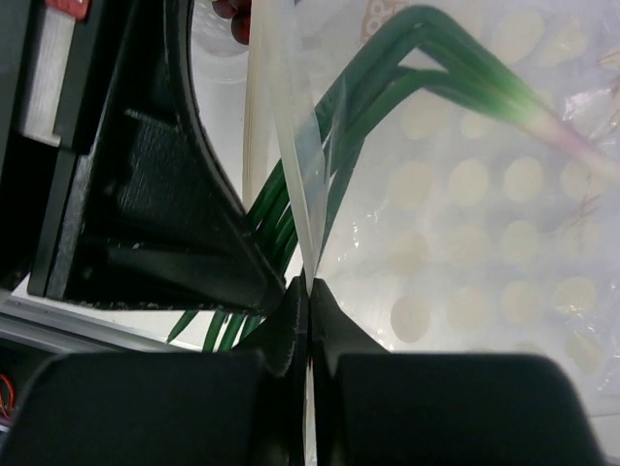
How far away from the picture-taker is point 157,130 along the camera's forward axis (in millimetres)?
107

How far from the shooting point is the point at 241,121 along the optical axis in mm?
317

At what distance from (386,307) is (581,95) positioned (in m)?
0.209

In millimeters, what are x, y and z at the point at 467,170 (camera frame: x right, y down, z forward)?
(119, -47, 285)

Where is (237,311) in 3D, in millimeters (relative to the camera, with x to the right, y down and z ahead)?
(-27, 29, 141)

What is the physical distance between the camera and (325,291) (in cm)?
12.7

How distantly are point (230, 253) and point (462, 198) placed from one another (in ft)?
0.707

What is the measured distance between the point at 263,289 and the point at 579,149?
258 millimetres

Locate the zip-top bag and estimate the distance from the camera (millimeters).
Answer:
(465, 243), 293 millimeters

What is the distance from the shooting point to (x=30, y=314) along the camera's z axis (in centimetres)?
39.6

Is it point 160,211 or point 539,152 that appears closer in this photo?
point 160,211

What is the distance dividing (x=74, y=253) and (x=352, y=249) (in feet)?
0.753

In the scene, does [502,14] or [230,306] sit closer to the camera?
[230,306]

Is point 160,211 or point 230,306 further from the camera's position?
point 230,306

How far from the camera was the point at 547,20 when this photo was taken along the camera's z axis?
0.855 feet

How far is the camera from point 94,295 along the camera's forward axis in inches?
4.49

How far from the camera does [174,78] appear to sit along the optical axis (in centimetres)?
10.1

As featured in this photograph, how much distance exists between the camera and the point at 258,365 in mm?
38

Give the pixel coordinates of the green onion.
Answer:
(456, 68)
